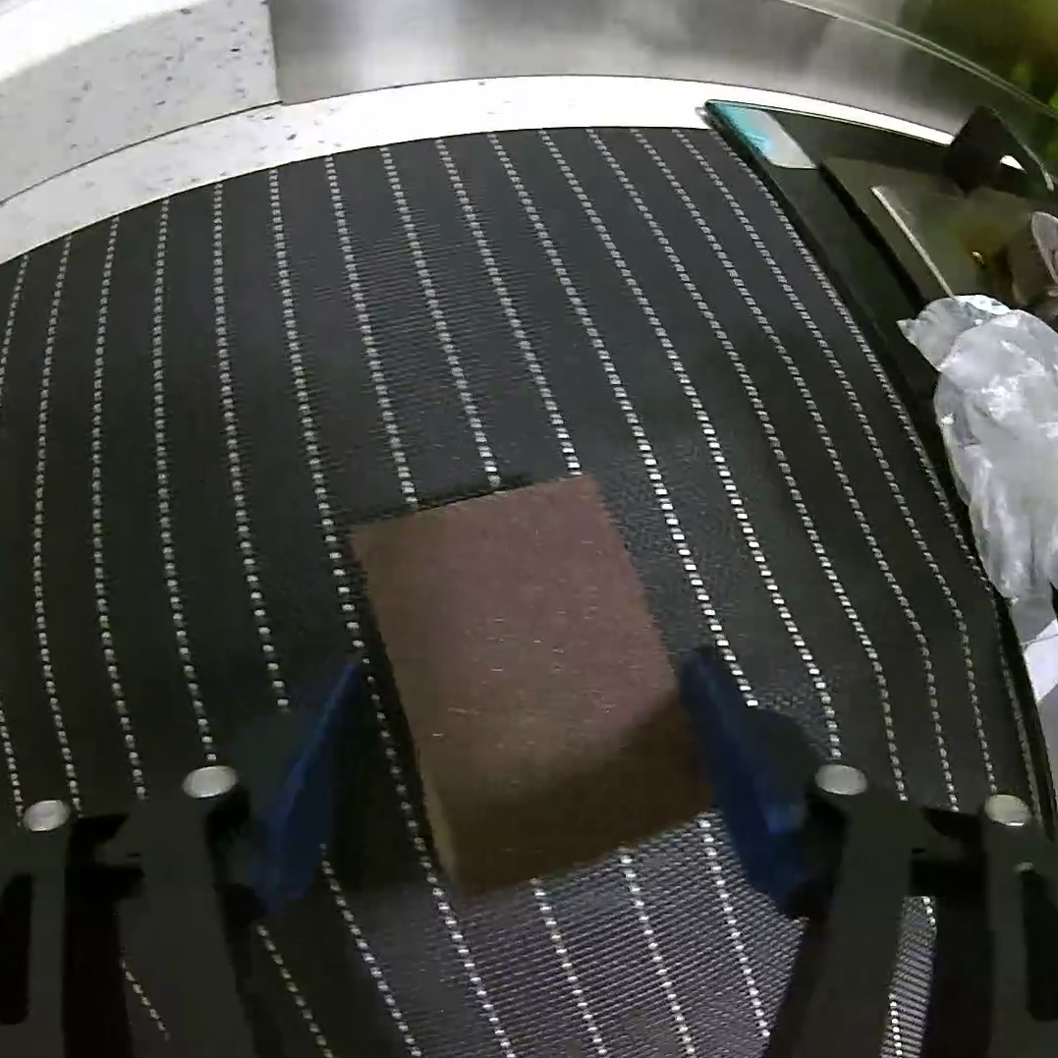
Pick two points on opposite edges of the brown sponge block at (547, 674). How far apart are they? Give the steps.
True size ≈ 4.7 cm
Endpoints: (404, 714), (661, 643)
Size in pixels = √((661 − 404)² + (714 − 643)²) = 267 px
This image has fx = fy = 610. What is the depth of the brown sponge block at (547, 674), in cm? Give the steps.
Depth = focal length × true size / size in pixels = 610 × 4.7 / 267 = 10.7 cm
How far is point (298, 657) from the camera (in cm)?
12.3
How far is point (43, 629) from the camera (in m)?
0.113
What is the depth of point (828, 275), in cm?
19.2
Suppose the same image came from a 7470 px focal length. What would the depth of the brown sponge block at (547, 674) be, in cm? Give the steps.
Depth = focal length × true size / size in pixels = 7470 × 4.7 / 267 = 131.5 cm
